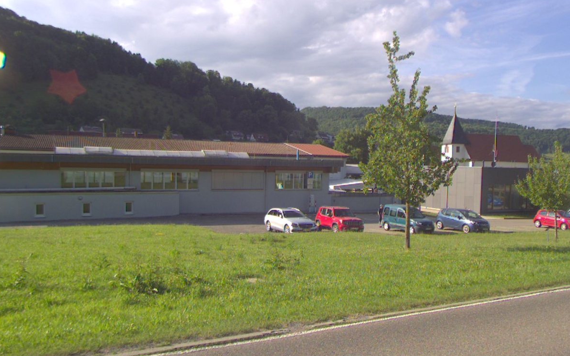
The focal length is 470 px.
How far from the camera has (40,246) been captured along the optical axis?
1530 centimetres

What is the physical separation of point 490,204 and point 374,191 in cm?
1341

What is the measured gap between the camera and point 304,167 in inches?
1751

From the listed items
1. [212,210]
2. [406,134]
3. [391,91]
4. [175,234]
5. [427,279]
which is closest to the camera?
[427,279]

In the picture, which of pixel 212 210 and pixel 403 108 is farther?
pixel 212 210

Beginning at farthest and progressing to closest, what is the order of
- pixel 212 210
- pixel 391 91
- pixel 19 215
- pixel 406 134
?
pixel 212 210 → pixel 19 215 → pixel 391 91 → pixel 406 134

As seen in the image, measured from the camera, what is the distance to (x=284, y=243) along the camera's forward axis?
56.2 ft

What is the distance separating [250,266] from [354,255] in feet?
13.4

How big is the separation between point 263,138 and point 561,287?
64224mm

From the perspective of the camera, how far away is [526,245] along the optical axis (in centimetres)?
1572

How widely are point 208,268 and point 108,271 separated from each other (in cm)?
203

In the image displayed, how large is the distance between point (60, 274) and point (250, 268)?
377 cm

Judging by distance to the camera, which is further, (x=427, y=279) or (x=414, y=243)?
(x=414, y=243)

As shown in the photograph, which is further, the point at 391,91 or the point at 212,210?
the point at 212,210

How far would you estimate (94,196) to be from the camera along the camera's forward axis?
35.5m

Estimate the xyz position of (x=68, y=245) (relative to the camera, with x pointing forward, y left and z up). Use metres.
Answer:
(15.51, 7.19, -2.17)

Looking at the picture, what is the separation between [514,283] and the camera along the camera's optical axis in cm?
796

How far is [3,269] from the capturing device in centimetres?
979

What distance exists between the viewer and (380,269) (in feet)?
34.2

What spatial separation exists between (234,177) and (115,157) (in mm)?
10306

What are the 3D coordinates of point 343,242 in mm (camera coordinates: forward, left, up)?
(18359, -2265, -2407)

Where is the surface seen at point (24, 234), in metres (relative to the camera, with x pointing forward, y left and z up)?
(19.52, 10.89, -2.30)

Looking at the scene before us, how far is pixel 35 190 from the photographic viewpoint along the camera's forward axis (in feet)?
110
